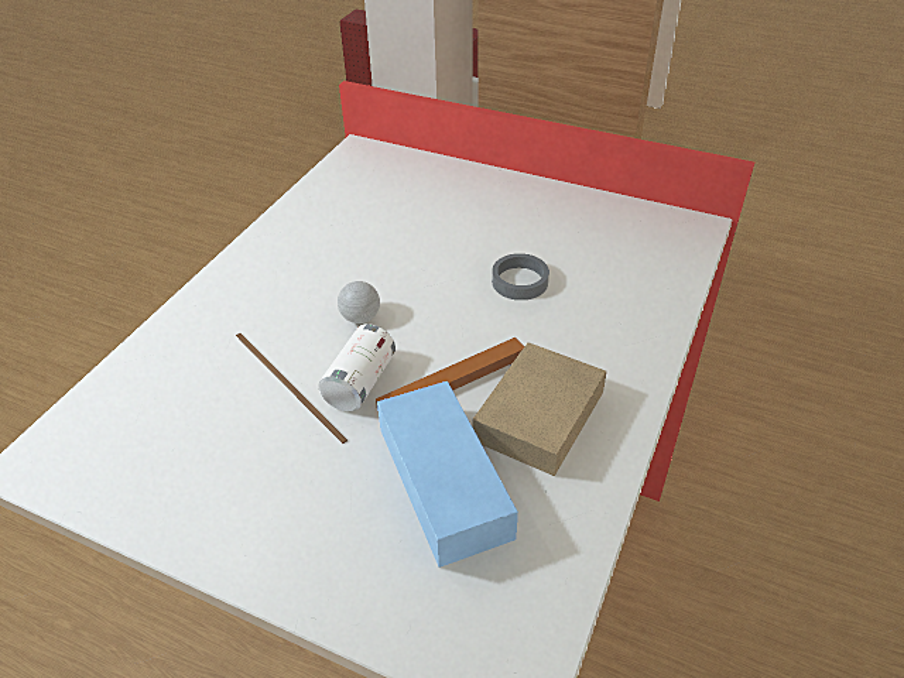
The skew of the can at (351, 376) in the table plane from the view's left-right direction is 68°.
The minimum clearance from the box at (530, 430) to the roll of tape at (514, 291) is 14.6 cm.
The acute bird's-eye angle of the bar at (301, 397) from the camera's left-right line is 49°.
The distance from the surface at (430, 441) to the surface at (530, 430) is 13.3 cm.
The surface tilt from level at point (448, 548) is 90°.
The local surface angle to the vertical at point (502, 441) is 0°.
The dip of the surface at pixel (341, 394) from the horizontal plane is 90°.
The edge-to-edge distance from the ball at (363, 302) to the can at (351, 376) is 4.1 cm.
